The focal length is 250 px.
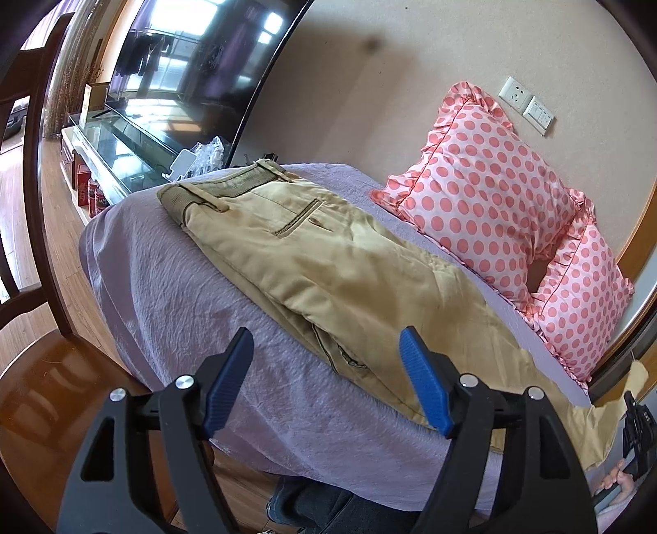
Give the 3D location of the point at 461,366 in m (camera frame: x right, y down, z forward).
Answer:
(0.131, 0.095, 0.209)

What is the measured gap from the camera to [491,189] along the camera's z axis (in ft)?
1.500

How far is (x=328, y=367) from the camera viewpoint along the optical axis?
0.485 feet

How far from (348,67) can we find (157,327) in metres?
0.774

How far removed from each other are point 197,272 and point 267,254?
0.176ft

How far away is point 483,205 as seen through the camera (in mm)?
452

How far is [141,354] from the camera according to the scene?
0.709 feet

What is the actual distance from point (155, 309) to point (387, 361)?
176 millimetres

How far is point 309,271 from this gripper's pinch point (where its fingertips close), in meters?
0.040

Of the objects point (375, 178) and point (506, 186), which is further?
point (375, 178)

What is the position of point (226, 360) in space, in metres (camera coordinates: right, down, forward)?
(-0.037, 0.033, 0.082)

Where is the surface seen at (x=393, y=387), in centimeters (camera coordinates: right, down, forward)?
(3.9, 7.1, 13.5)

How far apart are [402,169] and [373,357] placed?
0.631 metres

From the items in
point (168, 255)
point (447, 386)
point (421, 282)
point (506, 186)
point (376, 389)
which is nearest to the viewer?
point (447, 386)

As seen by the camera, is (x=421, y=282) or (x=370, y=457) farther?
(x=421, y=282)

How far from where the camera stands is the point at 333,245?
0.200 metres

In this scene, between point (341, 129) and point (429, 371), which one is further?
point (341, 129)

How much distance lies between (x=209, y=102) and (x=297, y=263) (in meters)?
0.751

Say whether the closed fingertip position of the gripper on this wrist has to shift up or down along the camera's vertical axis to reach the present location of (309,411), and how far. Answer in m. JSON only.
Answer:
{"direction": "down", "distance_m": 0.062}

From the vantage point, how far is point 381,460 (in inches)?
5.96

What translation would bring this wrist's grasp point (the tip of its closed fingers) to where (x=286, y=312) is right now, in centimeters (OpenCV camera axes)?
(-2.4, -0.9, 1.6)

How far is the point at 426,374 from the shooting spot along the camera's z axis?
8.2 cm

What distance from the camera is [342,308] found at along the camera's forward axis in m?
0.142

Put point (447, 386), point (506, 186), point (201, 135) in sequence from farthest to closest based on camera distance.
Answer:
point (201, 135)
point (506, 186)
point (447, 386)

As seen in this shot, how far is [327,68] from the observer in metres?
0.582

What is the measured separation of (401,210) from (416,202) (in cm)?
3.8

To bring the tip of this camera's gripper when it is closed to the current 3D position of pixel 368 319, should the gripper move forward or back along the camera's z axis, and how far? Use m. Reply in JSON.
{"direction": "forward", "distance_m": 0.022}
